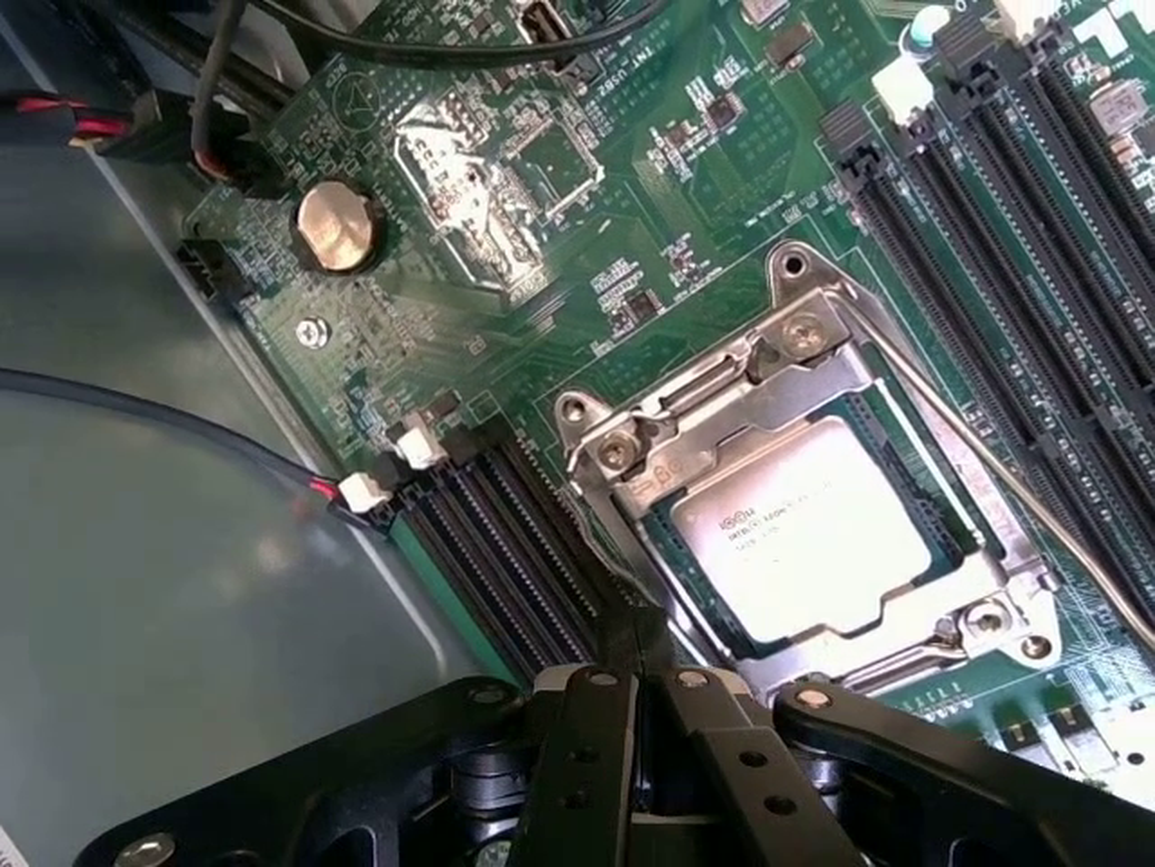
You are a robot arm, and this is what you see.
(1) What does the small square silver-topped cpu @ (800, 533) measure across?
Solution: 4.2 cm.
